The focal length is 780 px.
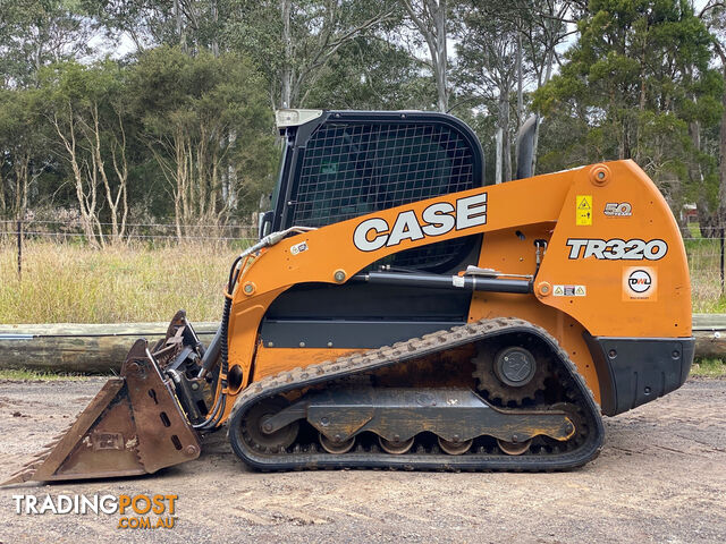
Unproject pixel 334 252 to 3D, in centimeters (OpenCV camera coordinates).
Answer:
(-17, -12, 468)

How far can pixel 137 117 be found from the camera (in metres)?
27.0

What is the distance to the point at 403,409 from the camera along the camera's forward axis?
456 centimetres

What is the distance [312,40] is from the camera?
3127 cm

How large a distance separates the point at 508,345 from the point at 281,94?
89.7ft

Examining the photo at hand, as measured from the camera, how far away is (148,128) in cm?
2667

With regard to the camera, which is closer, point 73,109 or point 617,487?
point 617,487

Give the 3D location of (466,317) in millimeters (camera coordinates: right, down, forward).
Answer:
(651, 288, 4914)

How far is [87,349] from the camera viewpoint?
26.4ft

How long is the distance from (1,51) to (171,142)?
43.5 feet

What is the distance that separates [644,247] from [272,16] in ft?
88.1

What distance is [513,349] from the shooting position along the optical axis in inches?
181

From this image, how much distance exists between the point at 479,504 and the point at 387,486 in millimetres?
531

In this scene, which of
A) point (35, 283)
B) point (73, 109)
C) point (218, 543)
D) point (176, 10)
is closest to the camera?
point (218, 543)

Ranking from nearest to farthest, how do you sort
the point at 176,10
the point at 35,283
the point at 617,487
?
the point at 617,487
the point at 35,283
the point at 176,10

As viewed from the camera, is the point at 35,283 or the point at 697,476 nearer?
the point at 697,476

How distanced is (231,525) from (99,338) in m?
4.80

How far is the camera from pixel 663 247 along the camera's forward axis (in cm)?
466

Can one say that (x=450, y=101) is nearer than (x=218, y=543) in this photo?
No

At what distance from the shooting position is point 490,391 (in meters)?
4.66

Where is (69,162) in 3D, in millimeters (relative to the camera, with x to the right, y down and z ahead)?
(-10708, -3997, 28594)

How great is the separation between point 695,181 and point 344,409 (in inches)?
826

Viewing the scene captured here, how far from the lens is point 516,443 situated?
4652 mm
